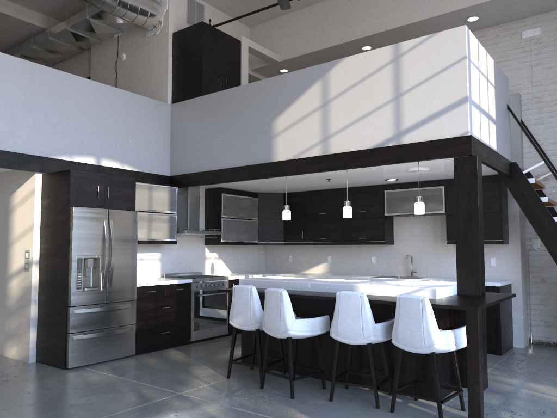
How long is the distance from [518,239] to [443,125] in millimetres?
2579

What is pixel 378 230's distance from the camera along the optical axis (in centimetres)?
733

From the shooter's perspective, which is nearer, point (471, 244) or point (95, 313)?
point (471, 244)

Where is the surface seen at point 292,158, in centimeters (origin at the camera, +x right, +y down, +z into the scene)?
(18, -71, 590)

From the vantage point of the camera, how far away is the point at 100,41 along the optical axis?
8445 millimetres

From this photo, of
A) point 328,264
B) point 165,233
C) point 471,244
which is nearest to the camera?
point 471,244

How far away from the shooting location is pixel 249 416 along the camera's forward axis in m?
3.77

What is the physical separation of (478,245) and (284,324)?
1.98m

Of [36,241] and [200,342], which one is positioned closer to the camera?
[36,241]

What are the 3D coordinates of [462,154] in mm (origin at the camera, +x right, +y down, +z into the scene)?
(1778, -600, 4656)

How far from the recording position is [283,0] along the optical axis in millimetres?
6474

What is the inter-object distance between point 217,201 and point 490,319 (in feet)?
14.0

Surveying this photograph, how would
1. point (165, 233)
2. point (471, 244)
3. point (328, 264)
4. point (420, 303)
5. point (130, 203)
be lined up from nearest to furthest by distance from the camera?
point (420, 303) → point (471, 244) → point (130, 203) → point (165, 233) → point (328, 264)

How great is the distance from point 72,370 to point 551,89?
7058mm

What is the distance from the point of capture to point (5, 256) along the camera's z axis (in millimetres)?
6014

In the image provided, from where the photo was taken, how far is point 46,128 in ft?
18.9

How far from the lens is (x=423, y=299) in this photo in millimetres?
3703

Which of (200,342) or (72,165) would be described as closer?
(72,165)

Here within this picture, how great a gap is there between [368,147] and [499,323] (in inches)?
109

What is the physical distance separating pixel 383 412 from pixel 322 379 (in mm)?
769

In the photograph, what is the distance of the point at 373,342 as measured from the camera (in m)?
4.04

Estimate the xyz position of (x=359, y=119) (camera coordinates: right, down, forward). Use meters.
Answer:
(0.90, -1.08, 5.38)

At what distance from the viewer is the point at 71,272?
5.25 meters
